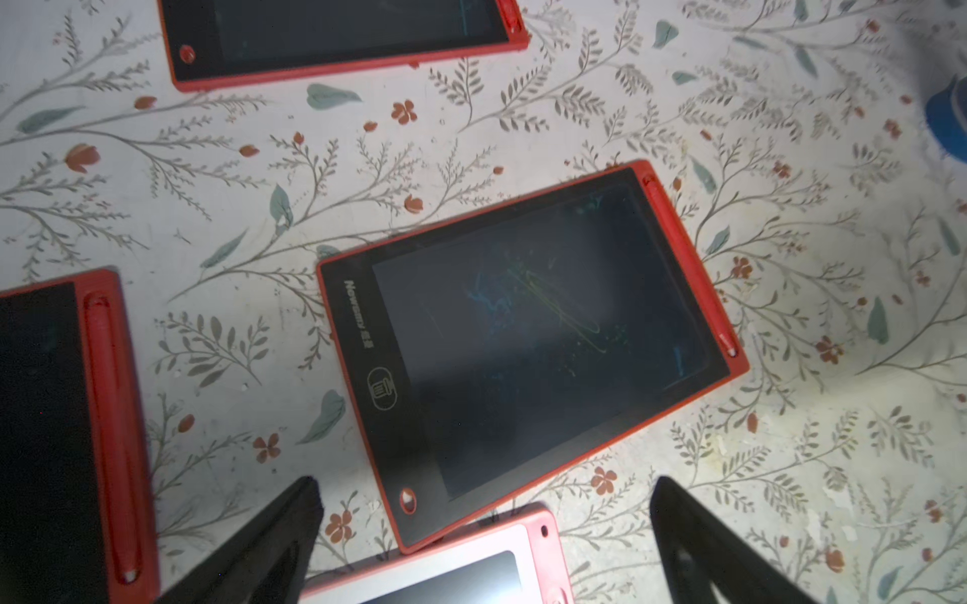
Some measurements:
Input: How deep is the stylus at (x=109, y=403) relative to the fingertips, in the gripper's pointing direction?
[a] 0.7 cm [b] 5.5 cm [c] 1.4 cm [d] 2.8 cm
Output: b
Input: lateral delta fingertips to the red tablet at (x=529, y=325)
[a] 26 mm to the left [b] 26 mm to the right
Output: b
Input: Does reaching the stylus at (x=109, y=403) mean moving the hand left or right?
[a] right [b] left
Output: b
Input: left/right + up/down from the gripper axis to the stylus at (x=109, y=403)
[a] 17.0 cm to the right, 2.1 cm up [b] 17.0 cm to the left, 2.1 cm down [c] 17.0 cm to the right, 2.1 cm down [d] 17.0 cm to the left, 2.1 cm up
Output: b
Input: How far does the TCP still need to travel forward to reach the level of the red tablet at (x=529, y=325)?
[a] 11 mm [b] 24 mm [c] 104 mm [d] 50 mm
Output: c
